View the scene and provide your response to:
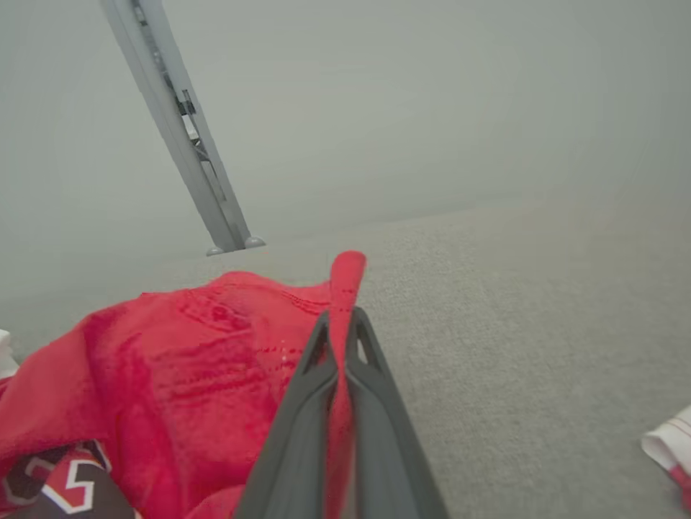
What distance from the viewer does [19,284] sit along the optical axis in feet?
2.361

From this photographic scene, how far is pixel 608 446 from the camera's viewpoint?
14.4 cm

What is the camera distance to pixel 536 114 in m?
0.574

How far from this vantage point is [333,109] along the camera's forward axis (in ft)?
1.872

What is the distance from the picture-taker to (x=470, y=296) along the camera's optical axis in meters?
0.241

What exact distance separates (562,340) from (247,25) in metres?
0.549

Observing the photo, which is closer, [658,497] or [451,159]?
[658,497]

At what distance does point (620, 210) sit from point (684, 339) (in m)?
0.167

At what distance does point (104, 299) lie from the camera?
0.338m

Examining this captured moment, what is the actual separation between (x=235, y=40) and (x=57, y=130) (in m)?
0.325

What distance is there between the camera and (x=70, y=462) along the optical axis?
0.133 meters

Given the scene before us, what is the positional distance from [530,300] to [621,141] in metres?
0.539

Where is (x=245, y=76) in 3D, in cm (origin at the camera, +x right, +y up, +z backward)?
(-15.1, 27.1, -54.4)

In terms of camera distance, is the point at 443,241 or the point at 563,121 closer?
the point at 443,241

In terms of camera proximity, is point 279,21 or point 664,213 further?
point 279,21

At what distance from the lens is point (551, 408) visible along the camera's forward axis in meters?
0.163

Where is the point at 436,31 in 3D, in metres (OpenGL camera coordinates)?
(0.125, 0.316, -0.515)

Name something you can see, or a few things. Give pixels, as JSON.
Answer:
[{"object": "red garment", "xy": [180, 389]}]
